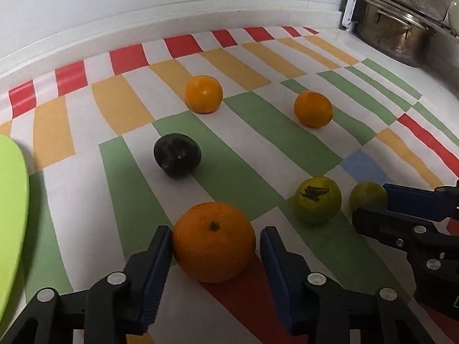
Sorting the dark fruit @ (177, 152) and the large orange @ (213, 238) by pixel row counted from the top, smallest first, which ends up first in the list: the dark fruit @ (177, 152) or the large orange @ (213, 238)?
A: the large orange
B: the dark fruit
B
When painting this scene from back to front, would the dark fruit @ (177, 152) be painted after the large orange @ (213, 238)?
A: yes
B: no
B
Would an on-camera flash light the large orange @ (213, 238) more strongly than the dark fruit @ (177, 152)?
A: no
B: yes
B
